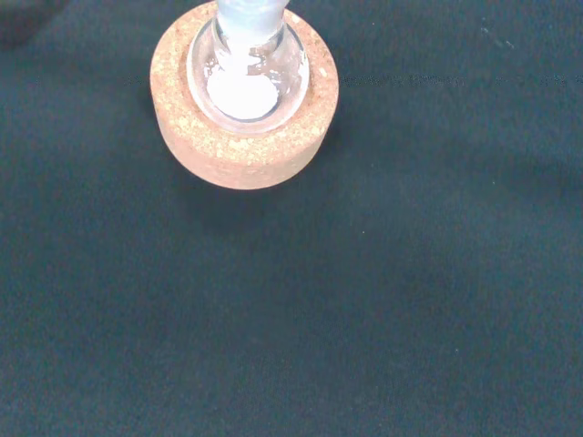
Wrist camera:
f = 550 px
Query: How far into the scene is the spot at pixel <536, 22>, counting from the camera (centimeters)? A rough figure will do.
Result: 30 centimeters.
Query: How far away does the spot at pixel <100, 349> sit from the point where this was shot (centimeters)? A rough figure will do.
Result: 22 centimeters.
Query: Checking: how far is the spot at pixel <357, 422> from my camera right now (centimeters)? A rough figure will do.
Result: 23 centimeters.
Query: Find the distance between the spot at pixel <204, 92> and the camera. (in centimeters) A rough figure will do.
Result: 23 centimeters.
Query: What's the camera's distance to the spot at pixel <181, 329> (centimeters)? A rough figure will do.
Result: 23 centimeters.
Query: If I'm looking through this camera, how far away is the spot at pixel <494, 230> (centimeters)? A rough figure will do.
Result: 26 centimeters.
